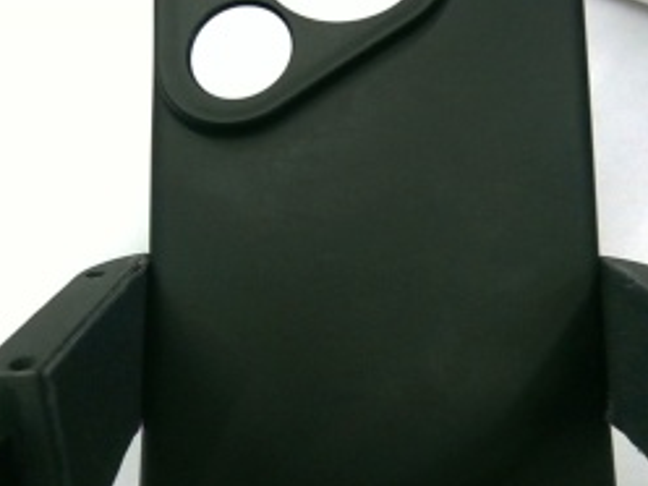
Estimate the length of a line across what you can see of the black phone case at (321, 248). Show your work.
Real size: about 6.9 cm
Opposite edges: (152, 248), (597, 248)
Size in the image = 597 - 152 = 445 px
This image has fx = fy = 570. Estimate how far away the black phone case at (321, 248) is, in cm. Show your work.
Distance = focal length * real size / size in the image = 570 * 6.9 / 445 = 8.8 cm
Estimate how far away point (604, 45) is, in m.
0.26
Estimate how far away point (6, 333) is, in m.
0.18
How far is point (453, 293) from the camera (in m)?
0.09
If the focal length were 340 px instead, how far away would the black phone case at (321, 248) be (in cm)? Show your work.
Distance = focal length * real size / size in the image = 340 * 6.9 / 445 = 5.3 cm
